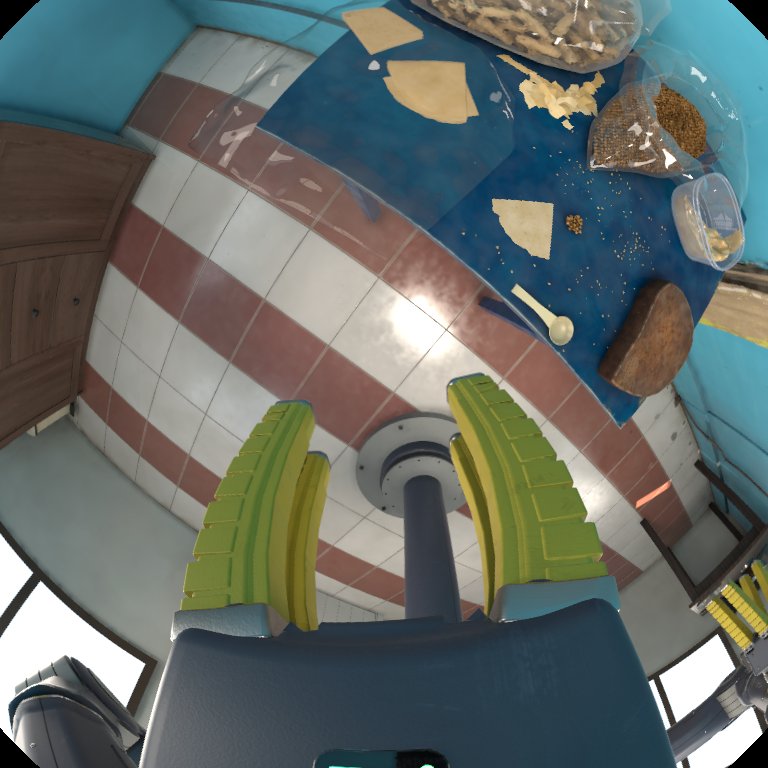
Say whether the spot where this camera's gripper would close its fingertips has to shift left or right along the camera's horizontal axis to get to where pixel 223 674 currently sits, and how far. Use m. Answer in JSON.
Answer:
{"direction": "left", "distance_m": 0.029}

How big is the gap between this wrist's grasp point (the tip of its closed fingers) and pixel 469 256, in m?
0.22

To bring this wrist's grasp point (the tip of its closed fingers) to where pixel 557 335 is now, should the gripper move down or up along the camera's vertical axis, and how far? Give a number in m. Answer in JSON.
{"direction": "up", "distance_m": 0.077}

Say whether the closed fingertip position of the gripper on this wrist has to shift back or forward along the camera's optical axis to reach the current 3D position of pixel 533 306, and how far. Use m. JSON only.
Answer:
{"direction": "forward", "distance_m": 0.145}

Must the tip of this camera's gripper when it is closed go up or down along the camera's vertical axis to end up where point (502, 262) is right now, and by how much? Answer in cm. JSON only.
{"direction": "up", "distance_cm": 14.6}

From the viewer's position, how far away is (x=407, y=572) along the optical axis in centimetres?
75.6

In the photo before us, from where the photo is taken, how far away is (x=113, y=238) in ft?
2.99

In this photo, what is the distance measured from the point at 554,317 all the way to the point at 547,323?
0.035 feet

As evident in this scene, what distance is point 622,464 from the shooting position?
125.6cm

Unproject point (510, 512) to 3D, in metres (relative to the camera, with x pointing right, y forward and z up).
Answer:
(0.031, 0.067, -0.031)

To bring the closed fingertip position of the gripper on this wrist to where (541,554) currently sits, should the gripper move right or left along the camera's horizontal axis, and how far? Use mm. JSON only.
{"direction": "right", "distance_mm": 33}

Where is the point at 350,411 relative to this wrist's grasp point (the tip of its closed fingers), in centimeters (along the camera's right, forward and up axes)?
(-12.9, 104.2, -8.2)

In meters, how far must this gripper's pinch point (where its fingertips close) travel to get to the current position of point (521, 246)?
0.25

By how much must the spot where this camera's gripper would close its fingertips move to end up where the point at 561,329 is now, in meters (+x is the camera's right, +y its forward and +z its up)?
(0.196, 0.158, 0.084)

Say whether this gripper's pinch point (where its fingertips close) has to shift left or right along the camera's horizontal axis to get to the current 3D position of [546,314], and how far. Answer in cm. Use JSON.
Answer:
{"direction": "right", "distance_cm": 17.0}

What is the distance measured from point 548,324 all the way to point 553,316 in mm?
10

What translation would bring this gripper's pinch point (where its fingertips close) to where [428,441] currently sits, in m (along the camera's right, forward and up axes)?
(0.170, 1.022, -0.196)

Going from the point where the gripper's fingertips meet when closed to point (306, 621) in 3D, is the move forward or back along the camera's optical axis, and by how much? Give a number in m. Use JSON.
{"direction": "back", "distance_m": 0.073}

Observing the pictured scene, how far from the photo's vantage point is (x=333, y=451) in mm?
1258

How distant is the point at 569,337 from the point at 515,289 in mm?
84
